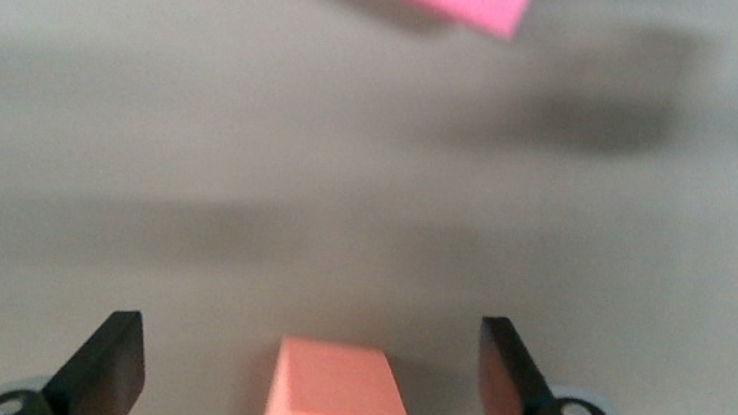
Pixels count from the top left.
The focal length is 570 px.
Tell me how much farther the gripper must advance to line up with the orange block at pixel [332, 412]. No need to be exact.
0.08 m

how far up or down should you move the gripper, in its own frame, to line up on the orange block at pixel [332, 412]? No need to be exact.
down: 0.07 m

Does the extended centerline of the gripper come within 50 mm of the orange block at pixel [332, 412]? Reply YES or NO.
NO

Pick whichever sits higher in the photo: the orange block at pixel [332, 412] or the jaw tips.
the jaw tips

